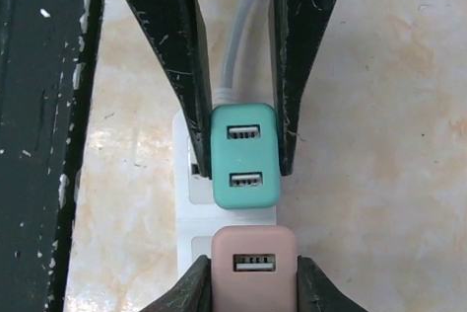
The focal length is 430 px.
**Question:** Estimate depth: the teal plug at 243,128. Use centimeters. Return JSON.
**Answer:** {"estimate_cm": 16.0}

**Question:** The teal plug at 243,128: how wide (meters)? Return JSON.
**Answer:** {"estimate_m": 0.025}

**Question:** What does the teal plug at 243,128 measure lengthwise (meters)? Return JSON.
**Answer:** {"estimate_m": 0.039}

